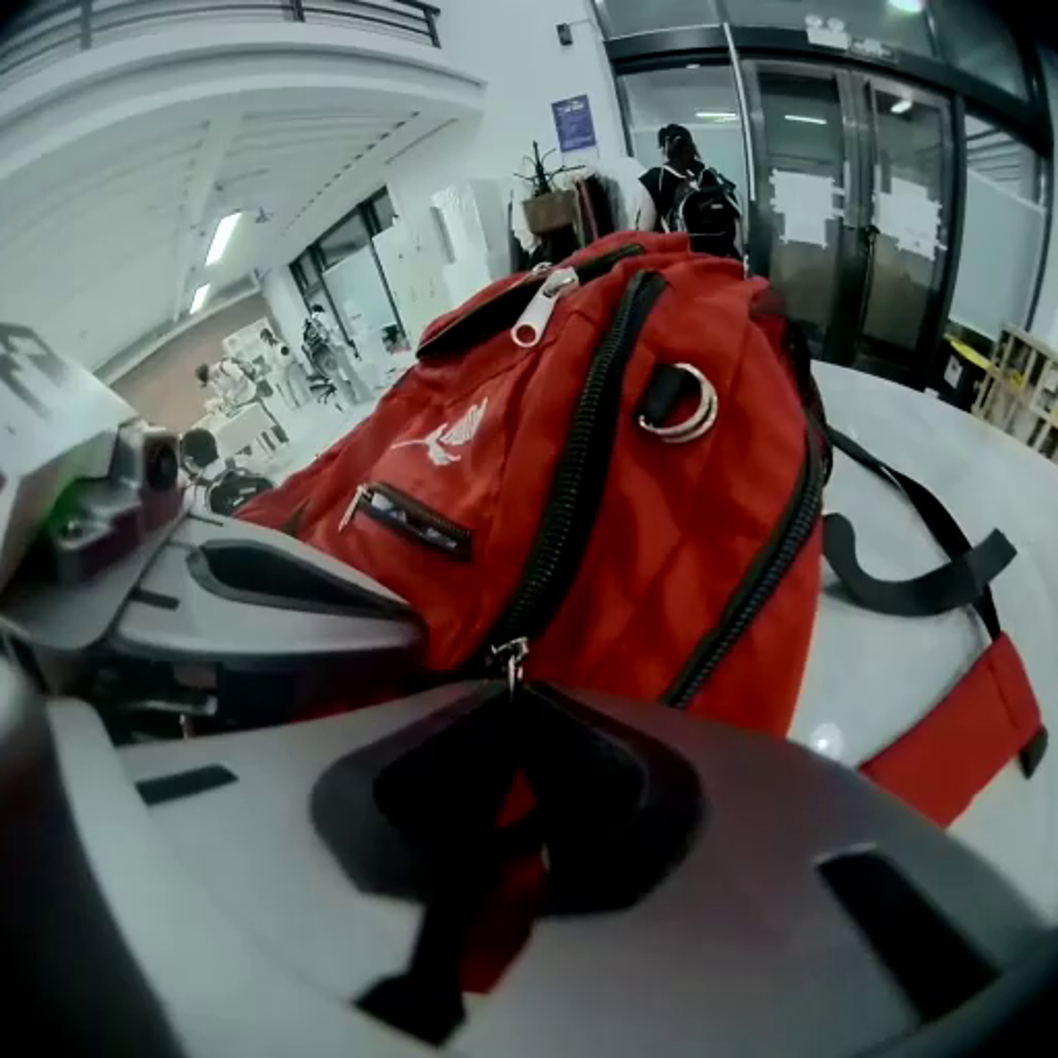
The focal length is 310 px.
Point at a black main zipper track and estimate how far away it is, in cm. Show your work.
Position in the image: (583, 461)
Opposite edges: (560, 455), (607, 472)
Apparent size = sqrt((607 - 560)**2 + (472 - 455)**2) = 50 px
Real size ~ 1.9 cm
Depth = focal length * real size / apparent size = 310 * 1.9 / 50 = 11.8 cm
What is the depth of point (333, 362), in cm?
341.8
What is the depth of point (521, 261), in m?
1.945
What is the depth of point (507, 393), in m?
0.148
